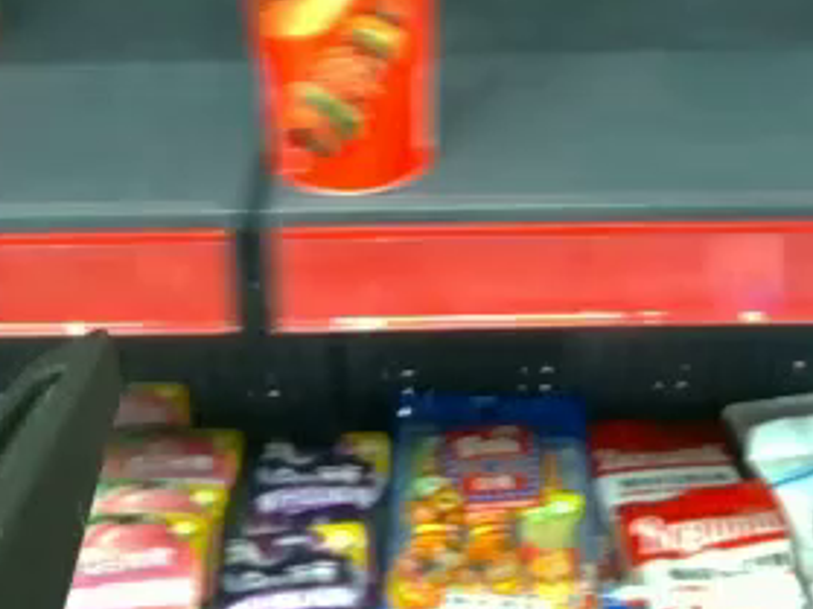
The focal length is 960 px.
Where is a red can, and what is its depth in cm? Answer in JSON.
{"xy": [336, 18], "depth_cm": 32.6}
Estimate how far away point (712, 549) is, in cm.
70.5
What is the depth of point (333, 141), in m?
0.36
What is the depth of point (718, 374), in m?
0.83
